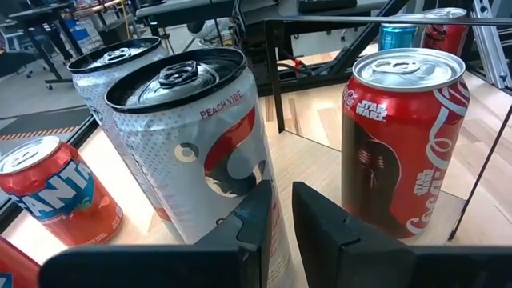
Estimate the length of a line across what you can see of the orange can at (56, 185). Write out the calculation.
True size ≈ 13.0 cm
Endpoints: (15, 149), (113, 234)
Size in the image = sqrt((113 - 15)^2 + (234 - 149)^2) = 130 px
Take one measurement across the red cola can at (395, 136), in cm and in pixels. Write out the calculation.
True size ≈ 6.1 cm
Endpoints: (343, 119), (450, 154)
Size in the image = sqrt((450 - 343)^2 + (154 - 119)^2) = 113 px
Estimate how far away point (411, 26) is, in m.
0.299
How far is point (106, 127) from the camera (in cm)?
15.3
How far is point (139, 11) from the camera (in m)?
0.852
